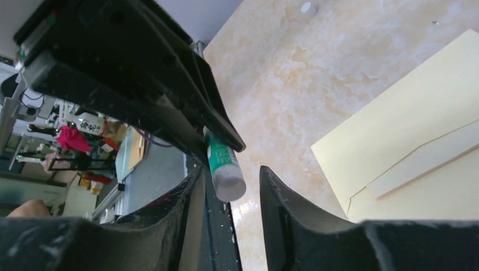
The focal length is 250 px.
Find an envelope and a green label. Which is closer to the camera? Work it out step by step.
Envelope: at (425, 110), depth ~ 26.9 cm
Green label: at (222, 156), depth ~ 15.9 cm
Depths: 15.9 < 26.9
Closer: green label
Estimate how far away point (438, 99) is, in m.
0.262
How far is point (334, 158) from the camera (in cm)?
33.1
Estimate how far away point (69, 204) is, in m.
3.803
